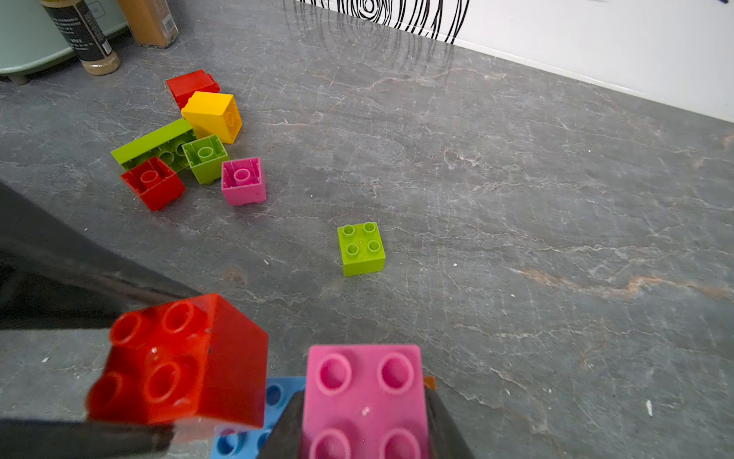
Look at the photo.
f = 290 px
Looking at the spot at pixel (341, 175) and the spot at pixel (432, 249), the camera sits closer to the spot at pixel (432, 249).
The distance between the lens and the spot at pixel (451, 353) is 7.7 inches.
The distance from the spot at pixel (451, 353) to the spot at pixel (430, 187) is 5.6 inches.
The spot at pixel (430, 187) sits 11.1 inches from the camera.
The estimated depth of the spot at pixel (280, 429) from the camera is 2.8 inches.
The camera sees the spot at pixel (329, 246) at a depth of 9.4 inches.
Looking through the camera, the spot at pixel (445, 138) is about 12.7 inches away.
